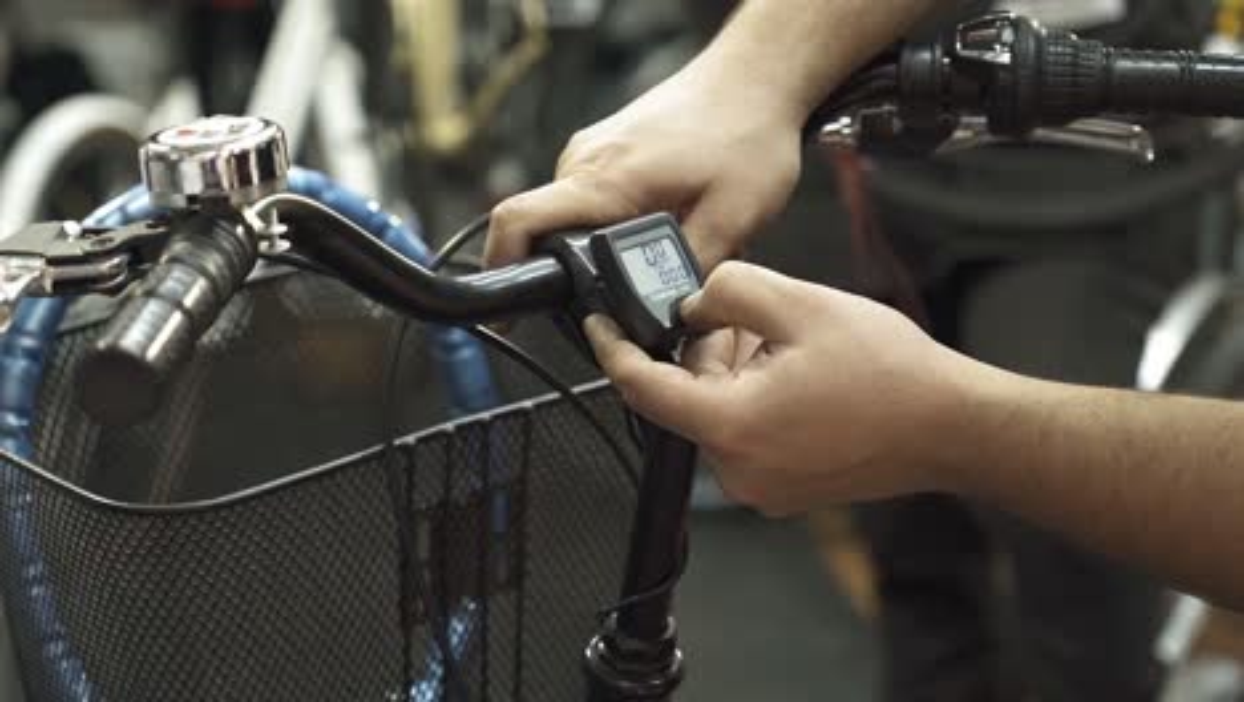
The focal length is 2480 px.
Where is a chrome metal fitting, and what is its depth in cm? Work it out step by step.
Location: (216, 163)
Endpoints: (144, 171), (288, 152)
Apparent size = √((288 − 144)² + (171 − 152)²) = 145 px
Real size ≈ 5.8 cm
Distance from the camera = focal length × real size / apparent size = 2480 × 5.8 / 145 = 99.2 cm
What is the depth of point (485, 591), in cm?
119.9
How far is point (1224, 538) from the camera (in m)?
1.109
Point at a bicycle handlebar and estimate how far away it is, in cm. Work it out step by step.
Location: (229, 264)
Endpoints: (86, 354), (554, 259)
Apparent size = √((554 − 86)² + (354 − 259)²) = 478 px
Real size ≈ 18.5 cm
Distance from the camera = focal length × real size / apparent size = 2480 × 18.5 / 478 = 96.0 cm
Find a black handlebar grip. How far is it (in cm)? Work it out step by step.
Location: (166, 320)
Endpoints: (94, 418), (237, 222)
Apparent size = √((237 − 94)² + (418 − 222)²) = 243 px
Real size ≈ 9.0 cm
Distance from the camera = focal length × real size / apparent size = 2480 × 9.0 / 243 = 91.9 cm
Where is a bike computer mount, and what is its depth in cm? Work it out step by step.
Location: (633, 277)
Endpoints: (548, 237), (681, 325)
Apparent size = √((681 − 548)² + (325 − 237)²) = 159 px
Real size ≈ 7.1 cm
Distance from the camera = focal length × real size / apparent size = 2480 × 7.1 / 159 = 110.7 cm
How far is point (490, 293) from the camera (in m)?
1.075
